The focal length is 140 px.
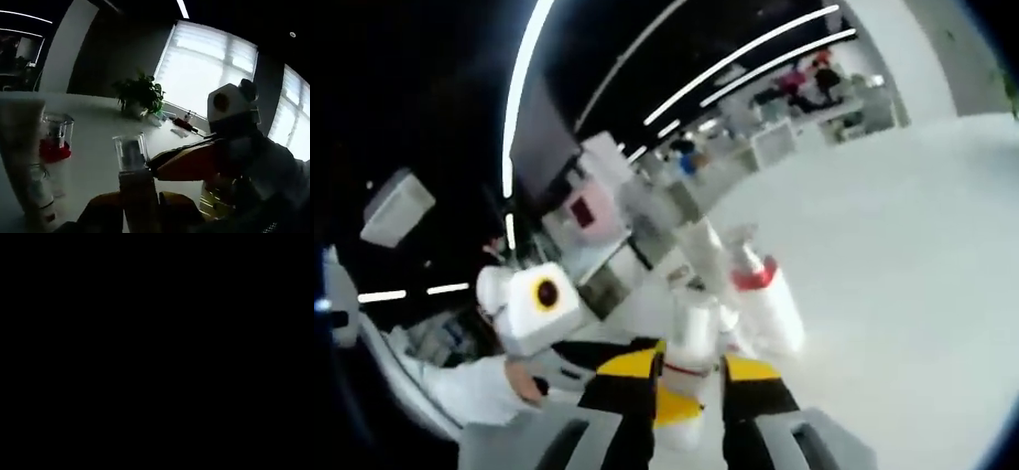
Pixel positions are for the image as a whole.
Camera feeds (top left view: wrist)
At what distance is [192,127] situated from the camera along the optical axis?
1391mm

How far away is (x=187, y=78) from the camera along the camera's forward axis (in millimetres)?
2350

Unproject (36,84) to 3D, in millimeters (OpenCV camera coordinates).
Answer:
(-2201, -700, 1769)

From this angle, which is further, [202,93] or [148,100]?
[202,93]

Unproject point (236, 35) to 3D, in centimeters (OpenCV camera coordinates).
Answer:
(162.0, -161.4, 191.8)

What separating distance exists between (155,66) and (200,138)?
1794 millimetres

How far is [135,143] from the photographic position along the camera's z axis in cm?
9.7

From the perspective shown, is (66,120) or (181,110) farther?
(181,110)

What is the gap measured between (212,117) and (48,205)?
9.71 inches

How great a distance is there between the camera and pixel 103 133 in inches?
20.47

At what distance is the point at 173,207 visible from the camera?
0.078 meters

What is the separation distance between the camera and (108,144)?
45.0 cm

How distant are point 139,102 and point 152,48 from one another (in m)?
2.022

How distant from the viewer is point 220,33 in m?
2.060

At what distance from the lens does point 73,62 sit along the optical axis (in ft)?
7.738

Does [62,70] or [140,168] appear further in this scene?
[62,70]

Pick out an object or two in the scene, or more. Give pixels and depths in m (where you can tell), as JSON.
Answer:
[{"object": "clear-capped bottle", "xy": [136, 201]}, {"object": "standing tube", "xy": [22, 149]}, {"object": "desk", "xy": [96, 162], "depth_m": 0.323}]

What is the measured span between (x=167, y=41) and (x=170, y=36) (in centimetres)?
16.5
